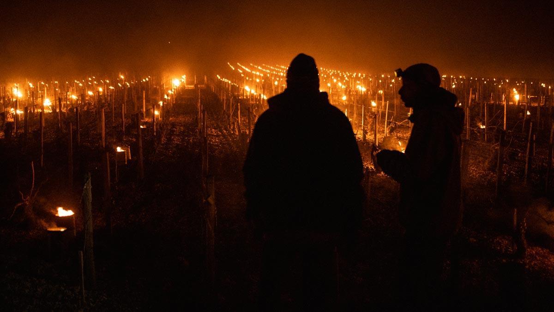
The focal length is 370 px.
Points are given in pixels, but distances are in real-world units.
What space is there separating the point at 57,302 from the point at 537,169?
1242 cm

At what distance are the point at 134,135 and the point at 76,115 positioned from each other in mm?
4413

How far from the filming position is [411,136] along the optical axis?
250cm

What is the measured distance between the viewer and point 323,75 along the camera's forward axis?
2026 inches

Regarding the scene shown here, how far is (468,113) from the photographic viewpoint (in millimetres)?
13875

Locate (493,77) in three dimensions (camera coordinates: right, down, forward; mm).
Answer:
(36186, -13025, 61656)

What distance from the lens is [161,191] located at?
8.98m

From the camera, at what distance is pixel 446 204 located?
248 centimetres

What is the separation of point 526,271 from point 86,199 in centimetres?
613

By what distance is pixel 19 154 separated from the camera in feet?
38.8

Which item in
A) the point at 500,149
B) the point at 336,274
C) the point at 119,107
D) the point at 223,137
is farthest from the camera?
the point at 119,107

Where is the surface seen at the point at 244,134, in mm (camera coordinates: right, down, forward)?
(-1228, -830, 14133)

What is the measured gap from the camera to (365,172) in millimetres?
10164

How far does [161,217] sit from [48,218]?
2.31 meters

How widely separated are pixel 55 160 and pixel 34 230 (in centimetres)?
531

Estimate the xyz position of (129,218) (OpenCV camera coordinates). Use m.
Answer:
(-2.96, 1.27, 7.45)

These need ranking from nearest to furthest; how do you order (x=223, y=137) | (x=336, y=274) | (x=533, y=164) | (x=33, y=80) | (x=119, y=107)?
(x=336, y=274), (x=533, y=164), (x=223, y=137), (x=119, y=107), (x=33, y=80)

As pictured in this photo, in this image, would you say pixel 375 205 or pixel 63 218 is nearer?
pixel 63 218

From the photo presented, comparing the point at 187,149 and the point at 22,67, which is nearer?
the point at 187,149

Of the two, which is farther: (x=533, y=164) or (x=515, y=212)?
(x=533, y=164)

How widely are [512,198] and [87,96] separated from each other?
32100mm

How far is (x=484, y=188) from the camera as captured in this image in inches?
384

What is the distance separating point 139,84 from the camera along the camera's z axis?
1438 inches
